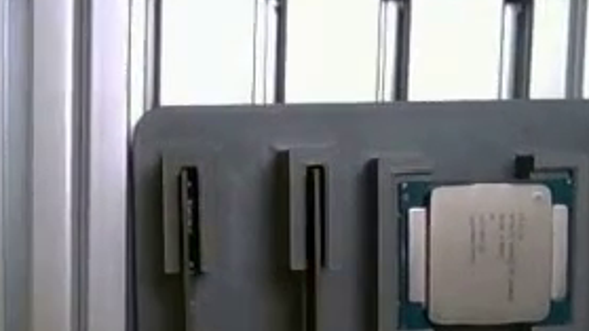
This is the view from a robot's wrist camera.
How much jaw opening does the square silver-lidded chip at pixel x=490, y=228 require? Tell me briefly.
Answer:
Looks like 3.7 cm.
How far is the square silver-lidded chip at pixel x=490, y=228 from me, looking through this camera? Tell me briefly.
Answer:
Depth: 24.8 cm.
